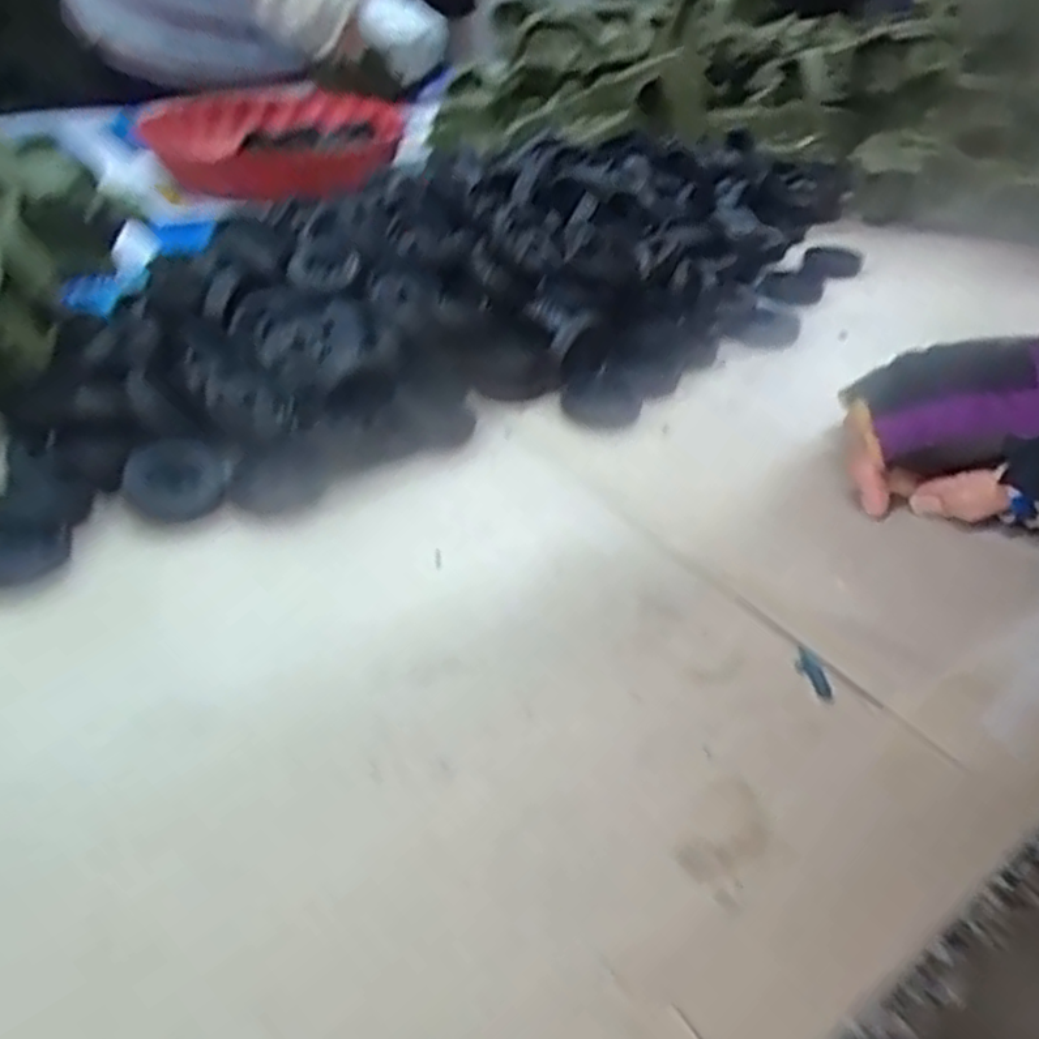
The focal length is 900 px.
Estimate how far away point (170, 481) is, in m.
0.41
